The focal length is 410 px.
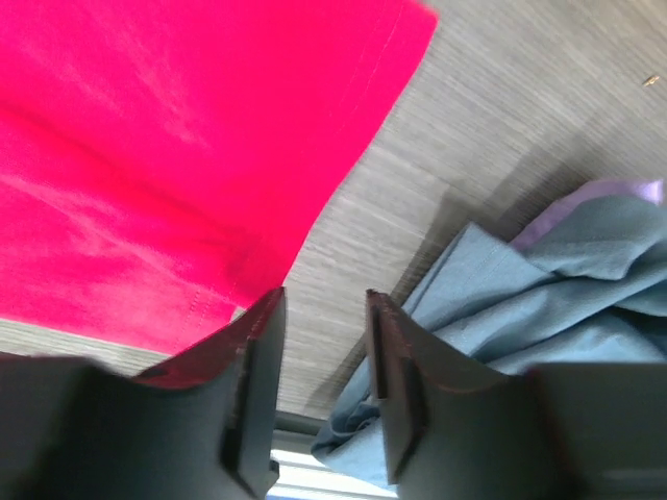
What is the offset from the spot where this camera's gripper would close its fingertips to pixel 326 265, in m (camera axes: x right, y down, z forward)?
(-0.002, -0.010, 0.064)

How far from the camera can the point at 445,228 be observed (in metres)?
0.21

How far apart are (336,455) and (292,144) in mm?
183

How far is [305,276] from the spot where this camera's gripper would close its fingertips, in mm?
68

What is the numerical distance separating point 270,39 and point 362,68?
0.04 metres

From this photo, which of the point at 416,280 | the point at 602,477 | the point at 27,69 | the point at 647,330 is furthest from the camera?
the point at 416,280

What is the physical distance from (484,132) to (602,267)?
0.08 meters

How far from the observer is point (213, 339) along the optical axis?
0.10 meters

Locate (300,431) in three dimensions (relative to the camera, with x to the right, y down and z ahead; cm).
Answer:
(-2.6, 14.0, 31.2)

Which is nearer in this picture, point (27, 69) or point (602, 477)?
point (602, 477)

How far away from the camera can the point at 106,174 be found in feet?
0.46

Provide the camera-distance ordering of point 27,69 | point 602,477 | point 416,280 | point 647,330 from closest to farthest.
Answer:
point 602,477, point 27,69, point 647,330, point 416,280

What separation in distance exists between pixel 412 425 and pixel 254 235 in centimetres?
11.2

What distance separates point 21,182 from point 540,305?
0.21 metres

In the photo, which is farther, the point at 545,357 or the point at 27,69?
the point at 545,357

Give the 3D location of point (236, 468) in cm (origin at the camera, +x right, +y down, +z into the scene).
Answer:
(-1.8, 3.9, 7.2)

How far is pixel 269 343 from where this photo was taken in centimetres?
10.3

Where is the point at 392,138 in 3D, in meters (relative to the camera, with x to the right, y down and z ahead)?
(0.025, -0.050, 0.181)

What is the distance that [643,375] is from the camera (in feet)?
0.11

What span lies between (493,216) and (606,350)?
0.08 meters

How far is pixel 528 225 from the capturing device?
0.699 ft

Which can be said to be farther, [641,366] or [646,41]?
[646,41]

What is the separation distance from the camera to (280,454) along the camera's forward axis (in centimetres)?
30.6

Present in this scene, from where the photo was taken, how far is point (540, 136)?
194mm

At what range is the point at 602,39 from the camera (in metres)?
0.17

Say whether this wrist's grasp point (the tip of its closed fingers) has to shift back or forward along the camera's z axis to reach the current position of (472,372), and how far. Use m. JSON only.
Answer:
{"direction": "back", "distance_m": 0.076}

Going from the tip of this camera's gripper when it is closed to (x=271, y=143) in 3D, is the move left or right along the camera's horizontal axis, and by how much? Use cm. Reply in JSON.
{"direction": "left", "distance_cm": 2.2}
